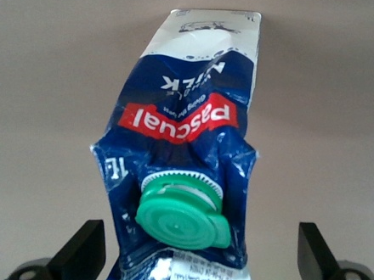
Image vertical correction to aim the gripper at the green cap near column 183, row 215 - Up.
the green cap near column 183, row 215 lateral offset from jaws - Left 4 mm.
